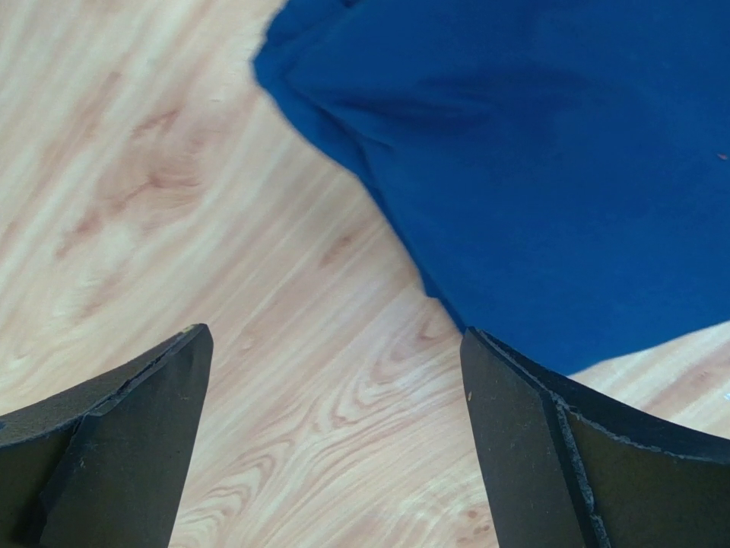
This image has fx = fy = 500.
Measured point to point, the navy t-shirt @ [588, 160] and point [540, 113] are 33 mm apart.
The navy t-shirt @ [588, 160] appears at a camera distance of 243 mm.
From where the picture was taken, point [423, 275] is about 268 mm away.
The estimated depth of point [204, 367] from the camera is 139 mm.
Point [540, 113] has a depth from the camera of 243 mm.
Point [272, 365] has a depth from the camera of 295 mm.
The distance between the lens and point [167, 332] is 304 mm.
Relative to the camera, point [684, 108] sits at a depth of 233 mm.
